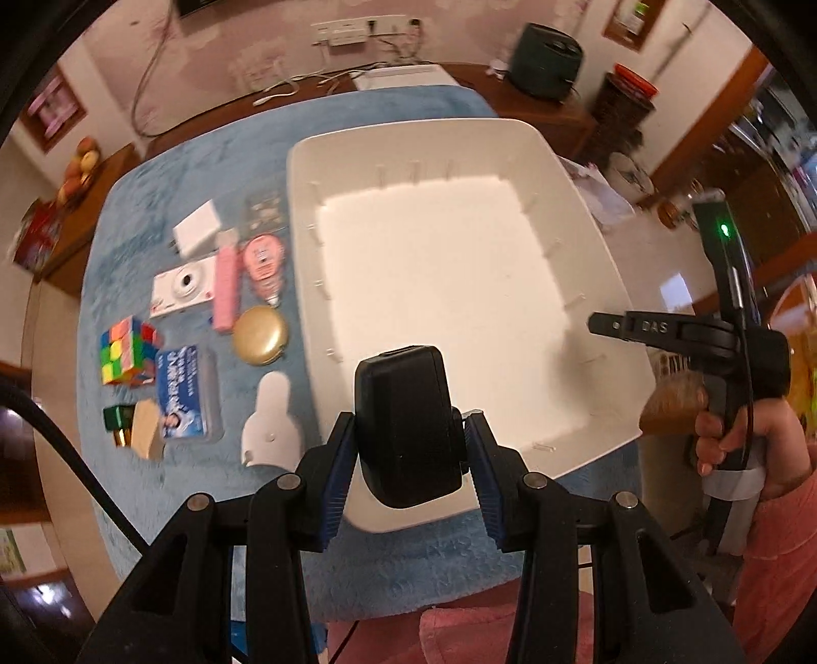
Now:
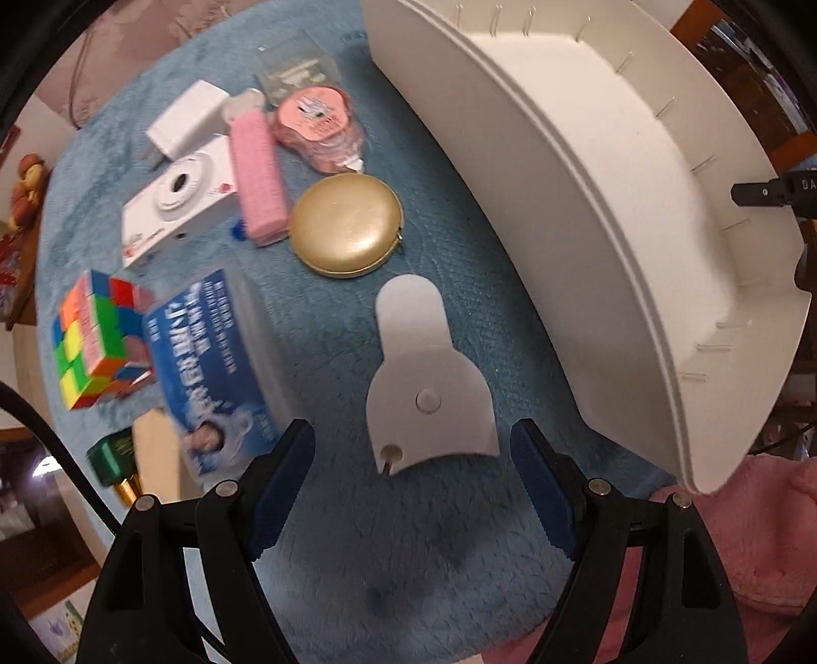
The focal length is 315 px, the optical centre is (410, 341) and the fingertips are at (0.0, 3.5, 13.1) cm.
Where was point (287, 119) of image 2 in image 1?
[247, 258]
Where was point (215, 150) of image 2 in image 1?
[208, 264]
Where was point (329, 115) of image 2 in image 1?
[268, 262]
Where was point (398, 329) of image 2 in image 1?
[264, 399]
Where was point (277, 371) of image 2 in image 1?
[210, 401]
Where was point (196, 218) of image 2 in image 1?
[192, 306]
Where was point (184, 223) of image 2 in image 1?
[185, 306]
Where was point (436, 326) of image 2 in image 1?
[281, 402]
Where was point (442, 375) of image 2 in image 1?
[278, 426]
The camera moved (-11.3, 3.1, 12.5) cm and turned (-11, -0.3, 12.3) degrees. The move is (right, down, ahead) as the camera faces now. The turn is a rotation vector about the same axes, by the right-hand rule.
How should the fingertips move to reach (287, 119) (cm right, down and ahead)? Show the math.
Match in image 1: (247, 258)
Lens distortion: too large to triangulate
Depth by eye ~ 14.3 cm
Right of the camera ~ -7.4 cm
Down from the camera ~ -13.3 cm
Offset = (right, down, depth) - fingertips = (-7.4, -13.3, 14.3) - (0.0, 3.5, 13.1) = (-7.4, -16.8, 1.2) cm
Would closing now pinch that exact spot? no
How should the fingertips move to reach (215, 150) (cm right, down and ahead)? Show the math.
Match in image 1: (208, 264)
Lens distortion: too large to triangulate
Depth by eye ~ 13.7 cm
Right of the camera ~ -11.8 cm
Down from the camera ~ -11.5 cm
Offset = (right, down, depth) - fingertips = (-11.8, -11.5, 13.7) - (0.0, 3.5, 13.1) = (-11.8, -15.0, 0.6) cm
Would closing now pinch that exact spot? no
